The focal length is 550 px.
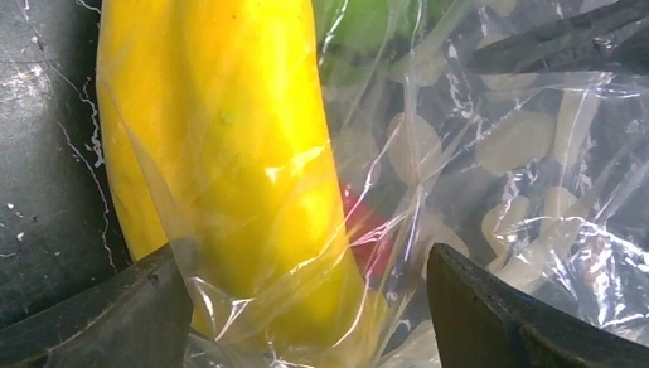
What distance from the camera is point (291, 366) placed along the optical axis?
145 mm

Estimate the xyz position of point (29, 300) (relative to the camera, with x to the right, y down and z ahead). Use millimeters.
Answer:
(-86, 34, 157)

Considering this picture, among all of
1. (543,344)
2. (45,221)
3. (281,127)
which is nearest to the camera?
(543,344)

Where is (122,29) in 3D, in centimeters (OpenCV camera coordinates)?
(-5.2, -4.0, 13.9)

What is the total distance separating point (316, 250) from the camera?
12.8 cm

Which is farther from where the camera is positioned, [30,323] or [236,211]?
[236,211]

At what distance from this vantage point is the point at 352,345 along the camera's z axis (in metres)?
0.145

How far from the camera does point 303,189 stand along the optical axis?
12.4cm

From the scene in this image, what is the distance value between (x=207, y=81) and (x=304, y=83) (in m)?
0.023

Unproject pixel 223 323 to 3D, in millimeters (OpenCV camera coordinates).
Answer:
(-26, 35, 138)

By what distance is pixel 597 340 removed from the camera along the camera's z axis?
8.0cm

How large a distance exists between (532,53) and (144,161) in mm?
114

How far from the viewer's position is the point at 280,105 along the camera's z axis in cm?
12.2

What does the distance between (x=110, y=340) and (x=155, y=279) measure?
2.4 cm

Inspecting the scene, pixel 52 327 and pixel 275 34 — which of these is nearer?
pixel 52 327

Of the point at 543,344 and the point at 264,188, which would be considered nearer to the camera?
the point at 543,344

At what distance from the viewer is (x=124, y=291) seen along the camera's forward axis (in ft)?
0.328

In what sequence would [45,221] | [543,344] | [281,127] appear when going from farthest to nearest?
[45,221], [281,127], [543,344]

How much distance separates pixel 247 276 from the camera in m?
0.131

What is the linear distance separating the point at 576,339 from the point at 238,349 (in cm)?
8.7

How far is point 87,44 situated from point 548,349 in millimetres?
161

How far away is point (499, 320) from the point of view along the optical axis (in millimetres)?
90

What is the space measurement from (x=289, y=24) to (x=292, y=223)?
46mm
